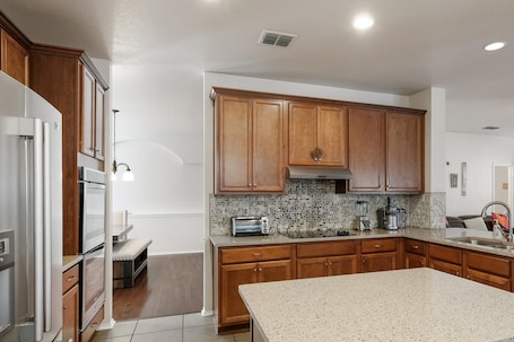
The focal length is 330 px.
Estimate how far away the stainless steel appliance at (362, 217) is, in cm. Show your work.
Edge pixels: (363, 200), (363, 231)
True span ≈ 39.3 cm
Span in pixels = 231 - 200 = 31 px
Distance = focal length × true span / span in pixels = 330 × 39.3 / 31 = 418.4 cm
